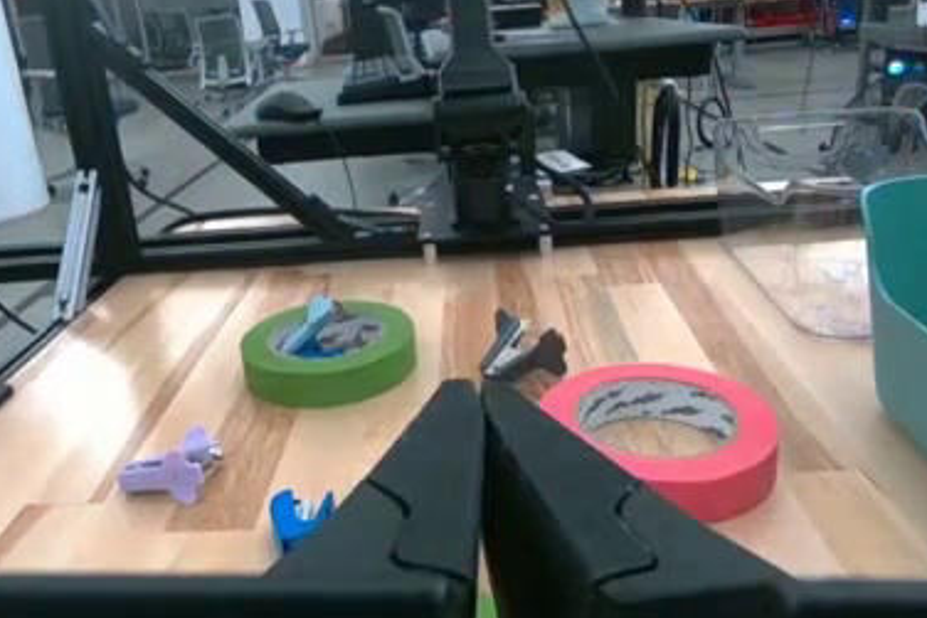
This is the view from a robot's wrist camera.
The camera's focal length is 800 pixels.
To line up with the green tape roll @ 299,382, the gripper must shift left.
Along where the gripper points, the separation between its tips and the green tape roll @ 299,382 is thirty-five centimetres.
